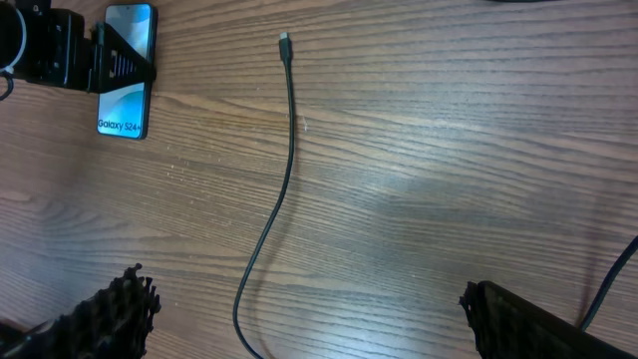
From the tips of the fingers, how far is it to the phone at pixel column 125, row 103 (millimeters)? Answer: 388
